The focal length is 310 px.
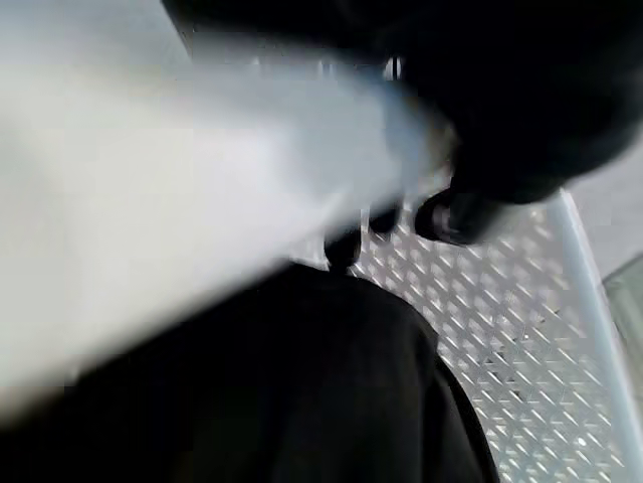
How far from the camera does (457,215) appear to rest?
0.088 meters

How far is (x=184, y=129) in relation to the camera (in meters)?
0.066

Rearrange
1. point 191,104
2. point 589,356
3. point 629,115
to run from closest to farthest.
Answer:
point 629,115 < point 191,104 < point 589,356

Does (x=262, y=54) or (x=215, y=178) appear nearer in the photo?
(x=262, y=54)

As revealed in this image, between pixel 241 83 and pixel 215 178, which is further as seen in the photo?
pixel 215 178

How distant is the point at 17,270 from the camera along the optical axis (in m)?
0.065

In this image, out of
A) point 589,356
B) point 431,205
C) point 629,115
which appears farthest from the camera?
point 589,356

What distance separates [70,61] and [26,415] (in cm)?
7.2

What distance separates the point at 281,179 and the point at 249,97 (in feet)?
0.056

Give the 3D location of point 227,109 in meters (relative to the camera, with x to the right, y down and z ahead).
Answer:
(-0.021, -0.031, 0.064)

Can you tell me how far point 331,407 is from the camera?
8.4 cm

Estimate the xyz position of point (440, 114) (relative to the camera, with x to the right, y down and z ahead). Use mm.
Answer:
(25, -33, 70)

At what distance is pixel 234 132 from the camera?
2.60 inches

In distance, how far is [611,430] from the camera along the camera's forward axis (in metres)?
0.179

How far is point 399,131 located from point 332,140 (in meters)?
0.017

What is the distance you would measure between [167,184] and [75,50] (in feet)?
0.104

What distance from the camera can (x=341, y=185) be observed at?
0.076 m

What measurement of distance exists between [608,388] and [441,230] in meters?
0.166

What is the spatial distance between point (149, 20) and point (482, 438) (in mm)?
149

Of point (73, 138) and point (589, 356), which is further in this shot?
point (589, 356)

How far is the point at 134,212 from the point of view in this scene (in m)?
0.088

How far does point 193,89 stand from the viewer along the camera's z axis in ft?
0.210

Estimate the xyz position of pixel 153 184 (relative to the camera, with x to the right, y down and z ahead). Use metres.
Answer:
(-0.047, -0.021, 0.084)
